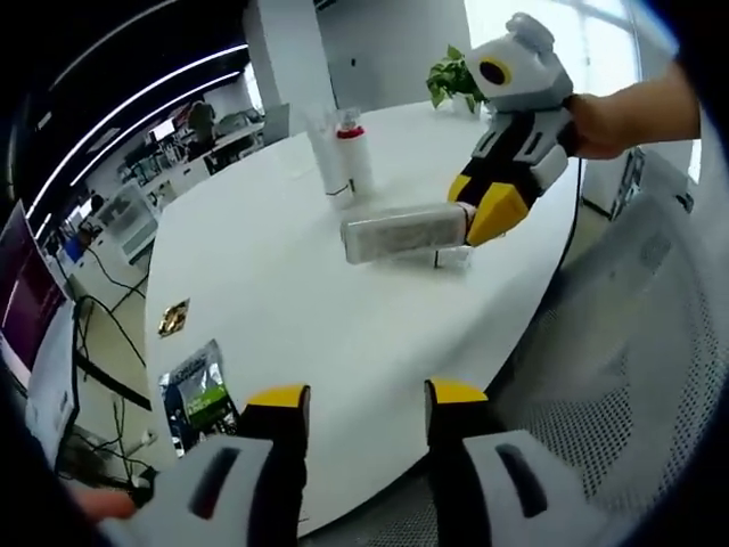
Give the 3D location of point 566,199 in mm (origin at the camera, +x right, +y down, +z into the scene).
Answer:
(413, -155, 358)

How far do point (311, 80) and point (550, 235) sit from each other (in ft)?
10.093

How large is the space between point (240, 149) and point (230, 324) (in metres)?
2.836

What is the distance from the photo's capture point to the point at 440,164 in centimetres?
49.4

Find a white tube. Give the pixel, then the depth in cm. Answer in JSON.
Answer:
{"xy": [322, 160], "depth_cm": 34.0}

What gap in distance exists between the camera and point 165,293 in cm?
33.6

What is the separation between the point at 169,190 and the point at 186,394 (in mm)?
2221

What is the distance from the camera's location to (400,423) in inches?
6.78

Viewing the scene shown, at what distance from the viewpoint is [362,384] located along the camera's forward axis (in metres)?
0.202

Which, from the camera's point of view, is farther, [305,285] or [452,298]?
[305,285]

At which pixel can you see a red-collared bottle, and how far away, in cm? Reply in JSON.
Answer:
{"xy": [353, 160], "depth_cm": 36.2}

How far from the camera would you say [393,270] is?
0.292m

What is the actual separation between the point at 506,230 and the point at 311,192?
426 mm

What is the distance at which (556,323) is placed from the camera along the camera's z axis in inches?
8.00

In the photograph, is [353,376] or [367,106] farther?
[367,106]

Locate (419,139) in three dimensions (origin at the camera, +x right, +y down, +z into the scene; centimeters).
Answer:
(15.8, -41.7, 65.3)

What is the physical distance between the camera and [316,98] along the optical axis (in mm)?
2331

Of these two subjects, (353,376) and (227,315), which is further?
(227,315)

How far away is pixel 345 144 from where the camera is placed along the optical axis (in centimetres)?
34.1
